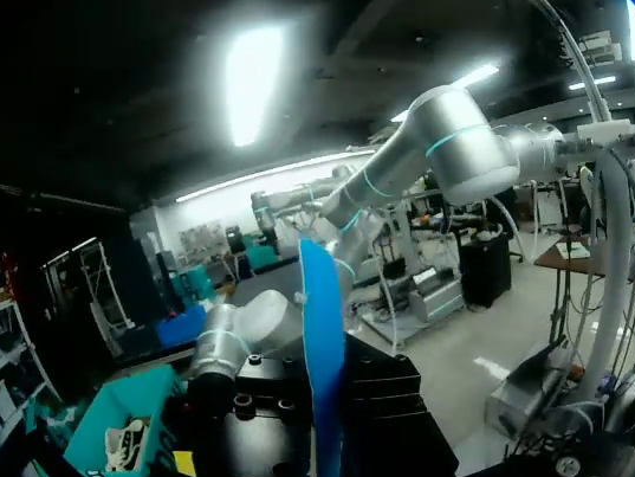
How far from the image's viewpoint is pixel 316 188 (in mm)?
1353

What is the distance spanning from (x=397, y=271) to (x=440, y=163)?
2184mm

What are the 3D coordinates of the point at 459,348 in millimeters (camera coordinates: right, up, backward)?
(975, -759, -1405)

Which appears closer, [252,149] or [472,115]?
[472,115]

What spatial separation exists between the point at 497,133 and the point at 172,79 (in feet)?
10.308

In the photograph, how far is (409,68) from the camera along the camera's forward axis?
10.226 feet

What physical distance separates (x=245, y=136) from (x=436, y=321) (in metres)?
3.686

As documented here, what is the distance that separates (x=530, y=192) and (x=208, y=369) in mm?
4684

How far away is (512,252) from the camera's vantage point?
95.89 inches

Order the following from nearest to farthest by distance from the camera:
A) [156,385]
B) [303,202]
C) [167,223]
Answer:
[156,385]
[303,202]
[167,223]

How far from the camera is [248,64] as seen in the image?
1909mm

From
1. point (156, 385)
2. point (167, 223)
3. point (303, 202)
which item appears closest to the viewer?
point (156, 385)

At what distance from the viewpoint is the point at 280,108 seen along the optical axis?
3.731m

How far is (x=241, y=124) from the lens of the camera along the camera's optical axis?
324.4 centimetres

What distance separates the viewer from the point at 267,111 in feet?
12.264

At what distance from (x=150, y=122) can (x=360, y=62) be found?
121.32 inches

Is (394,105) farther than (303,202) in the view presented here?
Yes

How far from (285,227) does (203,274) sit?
3843mm

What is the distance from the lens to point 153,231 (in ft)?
17.661

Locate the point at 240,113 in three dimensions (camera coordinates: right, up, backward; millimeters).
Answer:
(-1014, 1634, -2864)

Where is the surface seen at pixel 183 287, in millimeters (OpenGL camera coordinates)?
(-1026, -363, -1695)

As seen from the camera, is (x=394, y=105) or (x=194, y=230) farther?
(x=194, y=230)

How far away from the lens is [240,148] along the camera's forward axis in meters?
5.199
